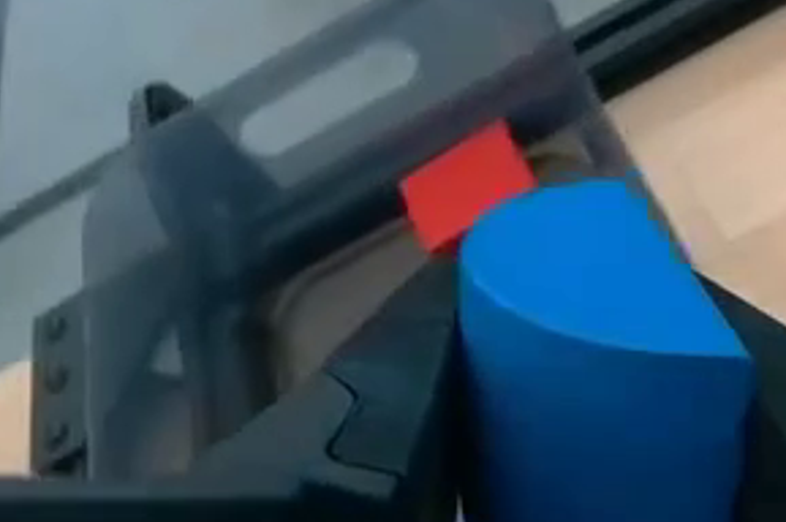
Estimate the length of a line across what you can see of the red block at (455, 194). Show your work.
Physical span ≈ 3.9 cm
Endpoints: (414, 222), (521, 151)
Span in the image = sqrt((521 - 414)^2 + (222 - 151)^2) = 128 px
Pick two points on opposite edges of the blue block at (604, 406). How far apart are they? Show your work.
Physical span ≈ 2.3 cm
Endpoints: (469, 406), (746, 406)
Span in the image = 746 - 469 = 277 px
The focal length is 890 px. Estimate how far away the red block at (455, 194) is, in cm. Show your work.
Depth = focal length * physical span / span in the image = 890 * 3.9 / 128 = 27.1 cm
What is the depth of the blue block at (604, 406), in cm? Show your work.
Depth = focal length * physical span / span in the image = 890 * 2.3 / 277 = 7.4 cm
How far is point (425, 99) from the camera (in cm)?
26.8
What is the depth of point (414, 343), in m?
0.08
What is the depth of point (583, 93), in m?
0.24
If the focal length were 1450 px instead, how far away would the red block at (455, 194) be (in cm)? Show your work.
Depth = focal length * physical span / span in the image = 1450 * 3.9 / 128 = 44.2 cm
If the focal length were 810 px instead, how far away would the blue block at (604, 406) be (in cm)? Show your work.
Depth = focal length * physical span / span in the image = 810 * 2.3 / 277 = 6.7 cm
